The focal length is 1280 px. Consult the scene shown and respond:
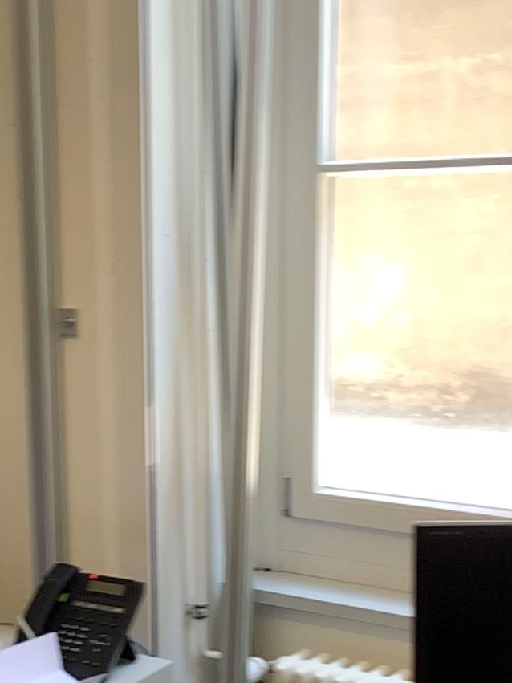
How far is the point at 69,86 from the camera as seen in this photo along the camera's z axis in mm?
2420

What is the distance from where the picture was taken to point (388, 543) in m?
2.83

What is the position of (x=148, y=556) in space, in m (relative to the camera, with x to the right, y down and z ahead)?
(-0.21, 0.43, 2.52)

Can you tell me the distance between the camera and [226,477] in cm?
258

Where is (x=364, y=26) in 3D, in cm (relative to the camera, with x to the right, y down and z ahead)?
(26, -75, 317)

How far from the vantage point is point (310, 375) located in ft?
9.17

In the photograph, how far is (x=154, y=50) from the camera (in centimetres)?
250

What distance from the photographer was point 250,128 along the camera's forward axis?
2618 millimetres

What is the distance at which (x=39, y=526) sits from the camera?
2.62 meters

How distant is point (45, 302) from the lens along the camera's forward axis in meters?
2.52

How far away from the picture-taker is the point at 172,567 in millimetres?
2553
